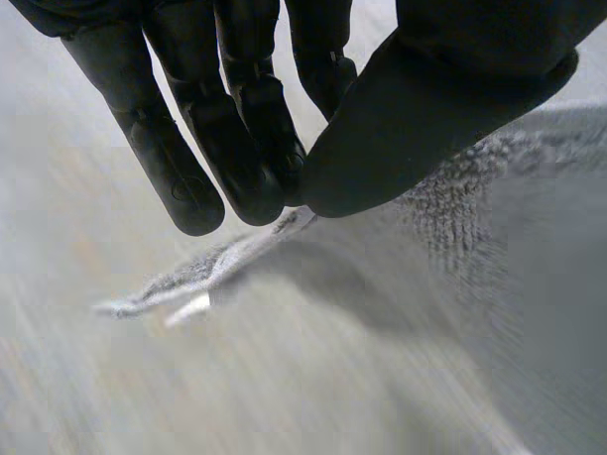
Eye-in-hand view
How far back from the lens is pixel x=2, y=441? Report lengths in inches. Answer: 20.2in.
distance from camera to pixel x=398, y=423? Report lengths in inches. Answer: About 21.2in.
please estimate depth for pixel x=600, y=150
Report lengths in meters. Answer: It's 0.670m away.
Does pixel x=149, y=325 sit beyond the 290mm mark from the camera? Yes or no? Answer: yes
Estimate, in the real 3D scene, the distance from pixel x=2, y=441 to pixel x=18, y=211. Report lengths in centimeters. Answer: It comes to 32.5cm.
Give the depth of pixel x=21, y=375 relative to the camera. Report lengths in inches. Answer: The depth is 21.1in.
